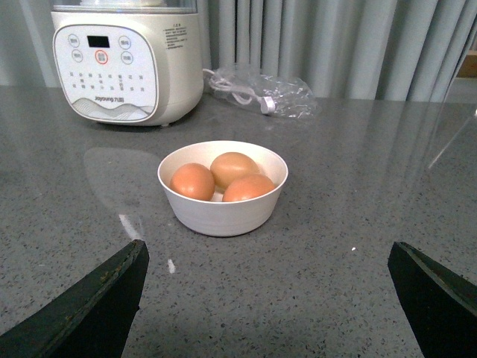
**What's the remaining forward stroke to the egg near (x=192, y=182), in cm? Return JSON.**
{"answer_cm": 15.5}

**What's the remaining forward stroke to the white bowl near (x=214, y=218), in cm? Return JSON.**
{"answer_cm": 11.8}

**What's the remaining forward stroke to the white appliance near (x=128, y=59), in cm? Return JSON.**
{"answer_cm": 35.5}

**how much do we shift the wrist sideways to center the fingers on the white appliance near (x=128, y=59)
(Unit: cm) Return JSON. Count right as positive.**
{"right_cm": -16.0}

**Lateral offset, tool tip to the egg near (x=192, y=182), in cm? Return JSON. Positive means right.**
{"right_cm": -5.0}

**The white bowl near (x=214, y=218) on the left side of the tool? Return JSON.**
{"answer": true}

